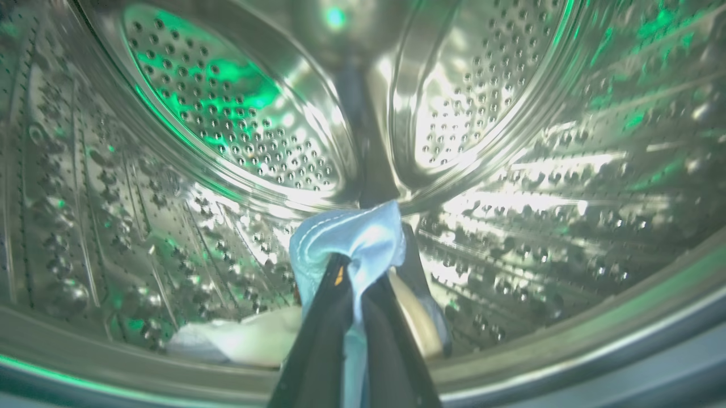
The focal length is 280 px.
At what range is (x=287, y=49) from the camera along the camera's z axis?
256 millimetres
